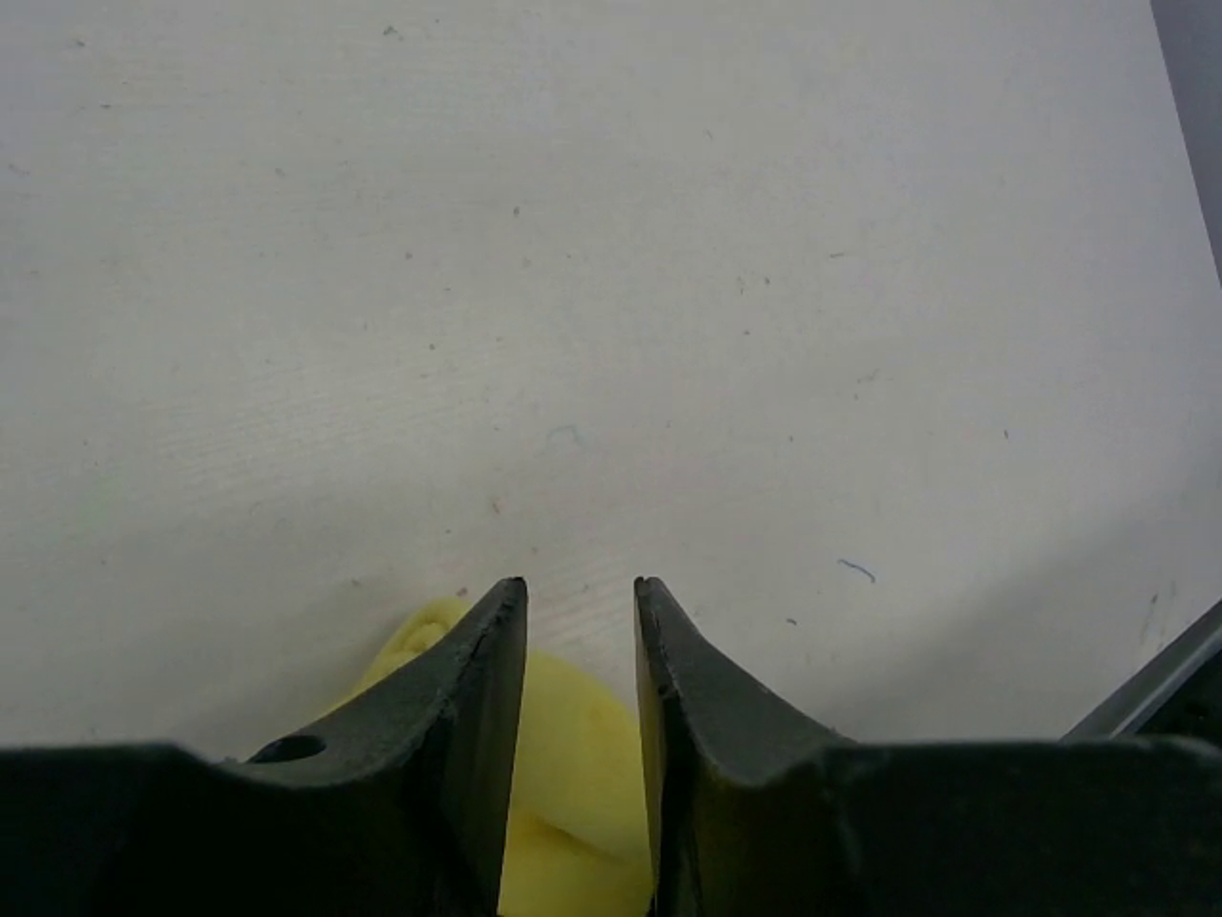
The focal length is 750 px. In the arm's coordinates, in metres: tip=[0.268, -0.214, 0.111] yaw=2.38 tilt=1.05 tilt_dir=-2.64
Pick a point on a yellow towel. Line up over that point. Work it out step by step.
Yellow towel: pixel (579, 835)
Where the gripper would land: (443, 579)
Gap right in the picture ≈ 0.039 m
Gap up in the picture ≈ -0.077 m
Picture right, in the arm's axes = (cos(yaw), sin(yaw)) = (cos(2.38), sin(2.38)) = (-0.724, 0.690)
Picture up, in the arm's axes = (-sin(yaw), cos(yaw)) = (-0.690, -0.724)
Move = gap right × picture right + gap up × picture up = 0.039 × (-0.724, 0.690) + (-0.077) × (-0.690, -0.724) = (0.025, 0.083) m
Target = tip + move = (0.268, -0.214) + (0.025, 0.083) = (0.293, -0.131) m
Distance to move = √(0.025² + 0.083²) = 0.087 m
Already lined up (within 0.02 m)? 0.087 ≥ 0.02, so no
